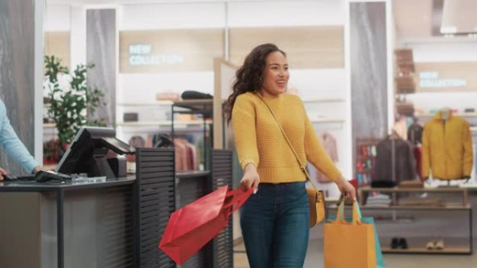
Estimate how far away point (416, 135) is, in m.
9.719
